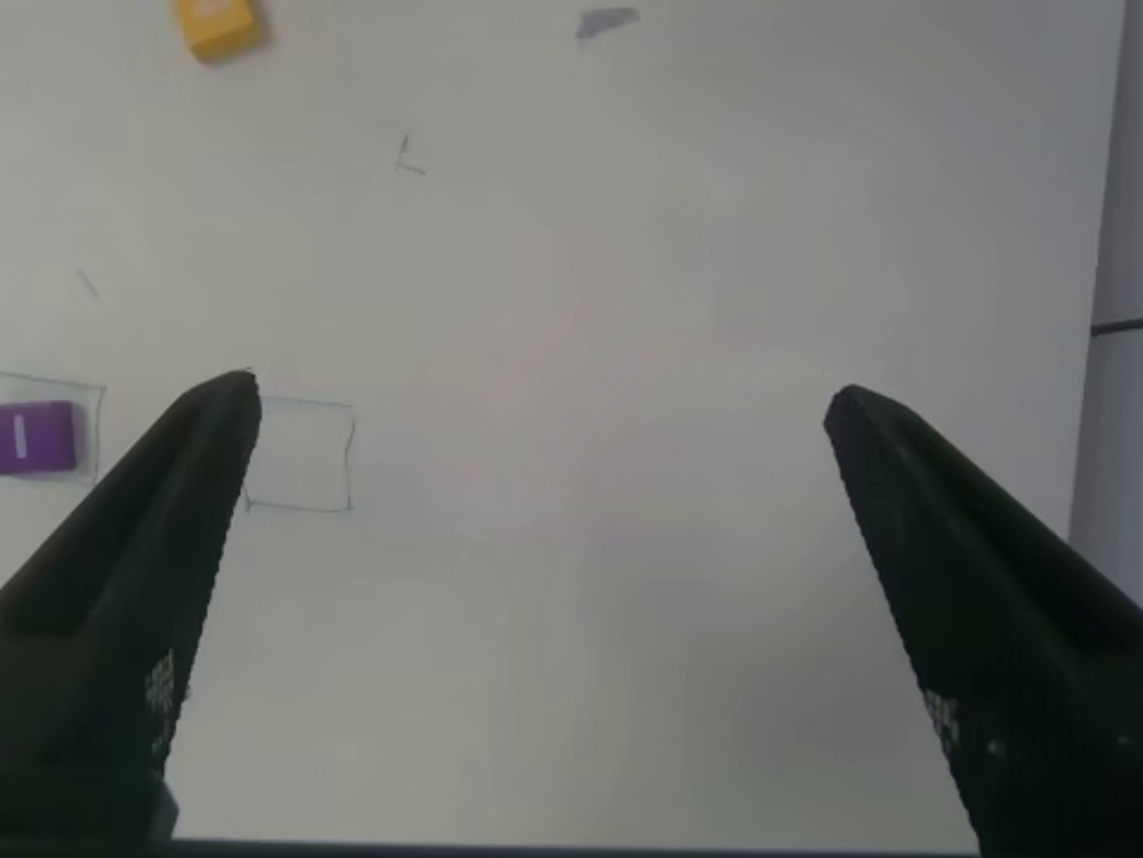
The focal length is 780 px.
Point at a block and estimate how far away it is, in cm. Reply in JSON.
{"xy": [29, 427], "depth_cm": 31.8}
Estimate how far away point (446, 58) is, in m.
0.336
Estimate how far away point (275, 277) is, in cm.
33.7
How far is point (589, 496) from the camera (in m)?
0.349
